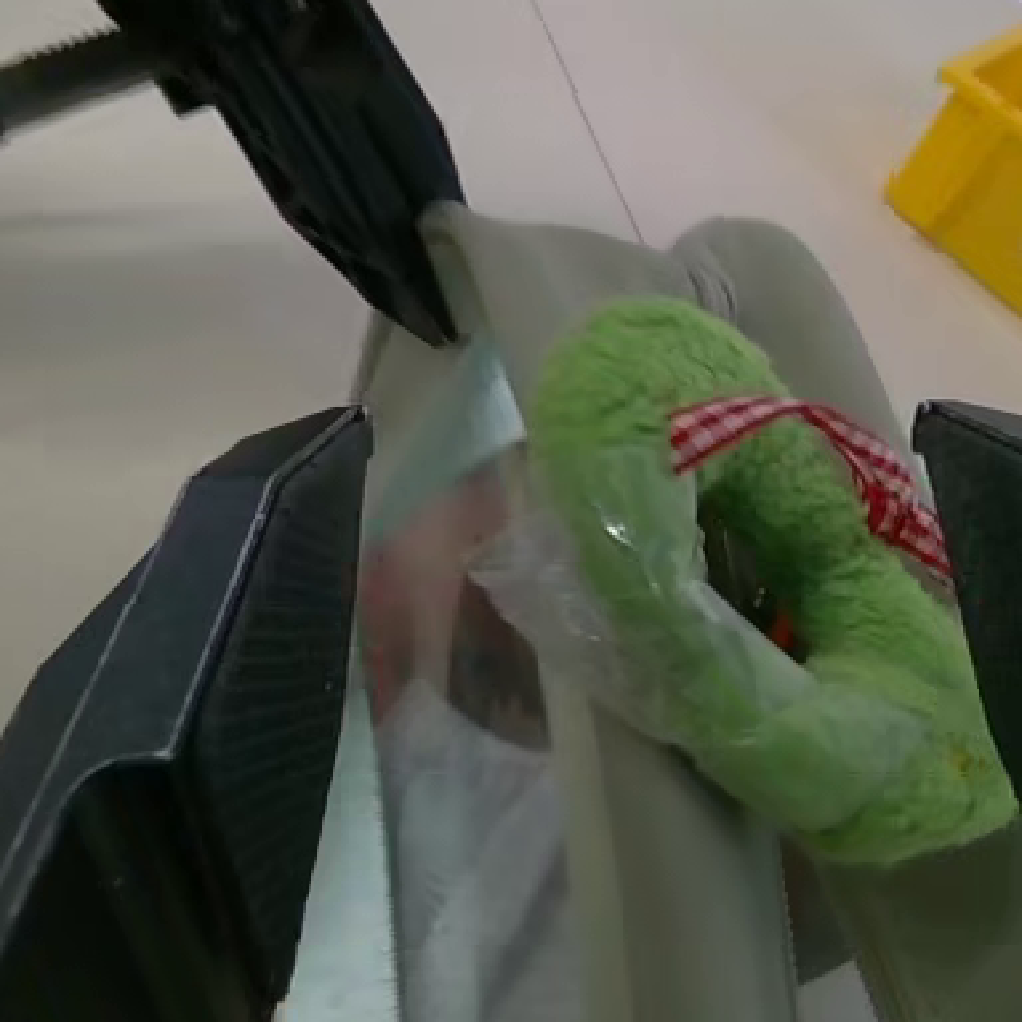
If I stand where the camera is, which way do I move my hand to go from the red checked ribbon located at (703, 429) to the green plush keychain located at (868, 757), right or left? right
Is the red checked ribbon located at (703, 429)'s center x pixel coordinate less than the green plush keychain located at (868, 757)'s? yes
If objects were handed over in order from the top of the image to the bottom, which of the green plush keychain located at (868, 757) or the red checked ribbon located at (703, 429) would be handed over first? the red checked ribbon
